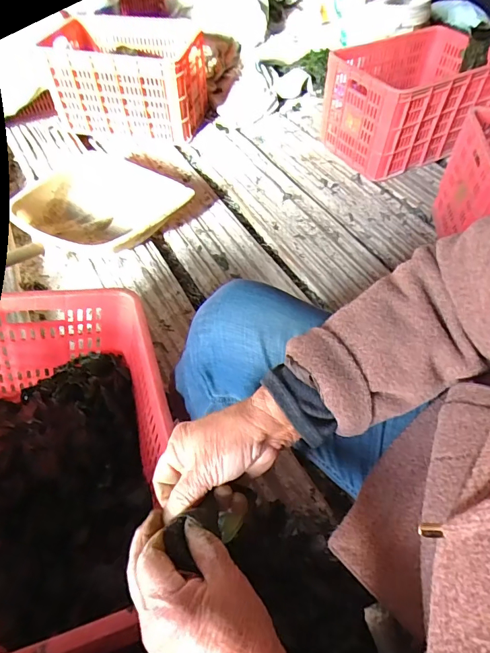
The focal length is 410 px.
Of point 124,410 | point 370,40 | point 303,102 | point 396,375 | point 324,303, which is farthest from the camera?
point 303,102

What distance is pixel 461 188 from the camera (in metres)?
1.180

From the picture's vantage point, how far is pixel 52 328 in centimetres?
77.9

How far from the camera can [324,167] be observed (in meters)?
1.577

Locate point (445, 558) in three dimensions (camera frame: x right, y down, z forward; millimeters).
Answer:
(97, 112, 196)

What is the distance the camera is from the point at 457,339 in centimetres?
32.9

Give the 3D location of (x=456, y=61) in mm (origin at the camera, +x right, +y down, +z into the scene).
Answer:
(893, -1117, 1712)

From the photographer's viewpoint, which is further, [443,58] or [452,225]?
[443,58]

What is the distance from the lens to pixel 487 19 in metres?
1.833

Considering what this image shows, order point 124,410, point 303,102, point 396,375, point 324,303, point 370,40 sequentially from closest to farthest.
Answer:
point 396,375, point 124,410, point 324,303, point 370,40, point 303,102

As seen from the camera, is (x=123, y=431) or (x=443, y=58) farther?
(x=443, y=58)

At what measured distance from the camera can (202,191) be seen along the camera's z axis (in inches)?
56.33

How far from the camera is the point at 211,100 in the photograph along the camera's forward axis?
1.750 meters

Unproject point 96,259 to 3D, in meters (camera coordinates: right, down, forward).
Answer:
(-0.426, -0.192, 1.164)

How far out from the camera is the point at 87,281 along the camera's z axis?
1.146m

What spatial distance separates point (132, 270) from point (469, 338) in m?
0.987

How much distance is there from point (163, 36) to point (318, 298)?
1.316 m

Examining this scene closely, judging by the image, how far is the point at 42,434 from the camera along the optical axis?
2.463 ft

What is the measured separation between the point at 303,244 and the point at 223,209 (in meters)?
0.309

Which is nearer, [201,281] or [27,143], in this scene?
[201,281]

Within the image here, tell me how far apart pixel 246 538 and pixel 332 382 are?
50.1cm

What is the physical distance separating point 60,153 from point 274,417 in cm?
157.6

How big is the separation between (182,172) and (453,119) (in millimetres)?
998
